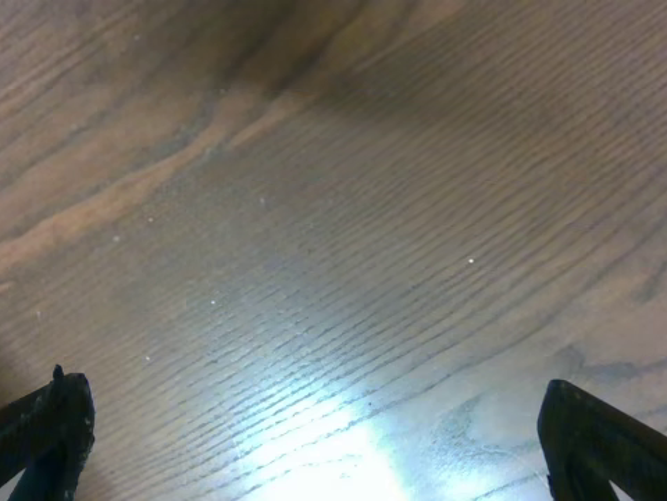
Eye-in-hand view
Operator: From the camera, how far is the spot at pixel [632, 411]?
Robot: It's roughly 252 millimeters from the lens.
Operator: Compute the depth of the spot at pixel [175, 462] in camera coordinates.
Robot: Roughly 251 millimeters.
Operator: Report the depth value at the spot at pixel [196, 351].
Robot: I'd estimate 244 millimeters.
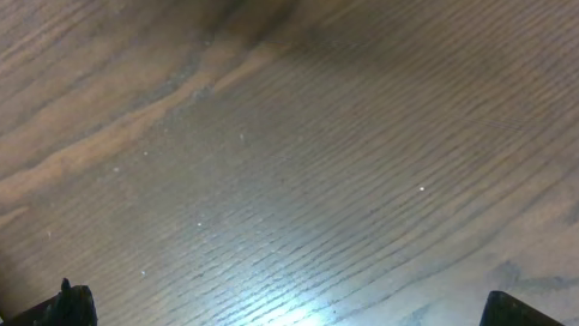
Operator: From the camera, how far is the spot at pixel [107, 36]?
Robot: It's roughly 235 millimeters from the lens.
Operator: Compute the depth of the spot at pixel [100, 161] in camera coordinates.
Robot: Roughly 240 millimeters.
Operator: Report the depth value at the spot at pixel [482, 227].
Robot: I'd estimate 239 millimeters.
